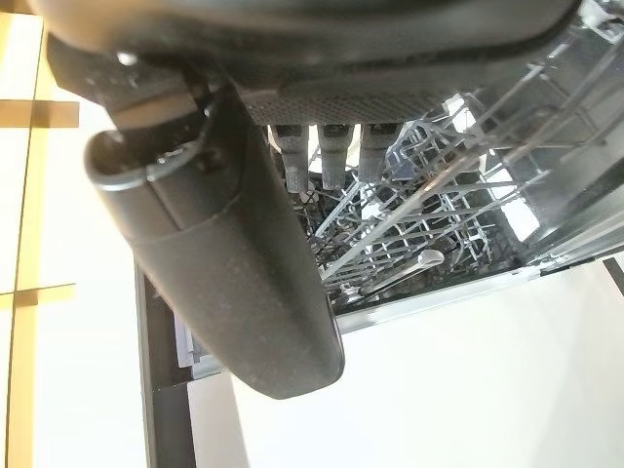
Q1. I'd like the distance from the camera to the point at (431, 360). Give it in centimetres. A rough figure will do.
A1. 37 cm.

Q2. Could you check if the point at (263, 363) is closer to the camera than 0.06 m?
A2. Nope.

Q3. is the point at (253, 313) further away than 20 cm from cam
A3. Nope.

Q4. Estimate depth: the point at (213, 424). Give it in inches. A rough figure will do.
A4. 10 in.

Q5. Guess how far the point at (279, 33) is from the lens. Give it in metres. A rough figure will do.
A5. 0.04 m.

